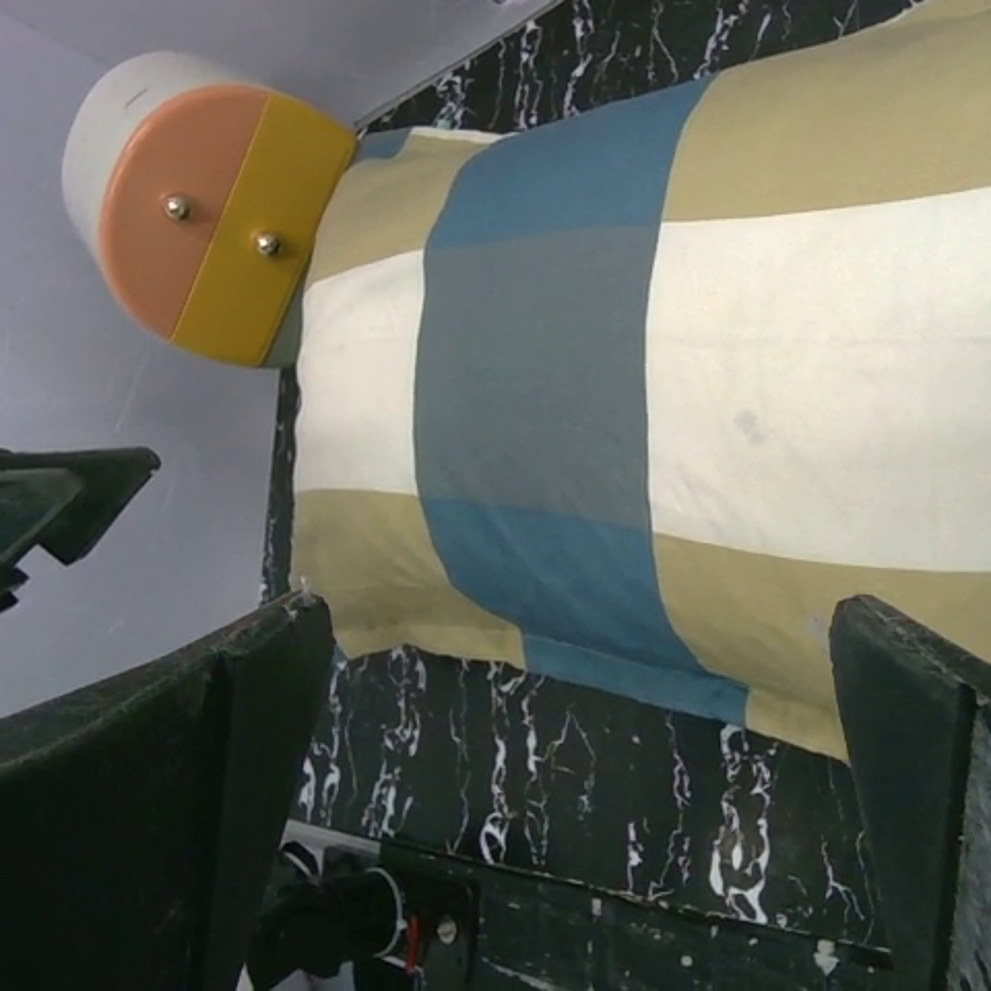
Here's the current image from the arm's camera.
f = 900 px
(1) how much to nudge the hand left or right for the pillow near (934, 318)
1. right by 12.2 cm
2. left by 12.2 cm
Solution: 1
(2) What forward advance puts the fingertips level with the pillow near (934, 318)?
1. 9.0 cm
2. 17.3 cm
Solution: 2
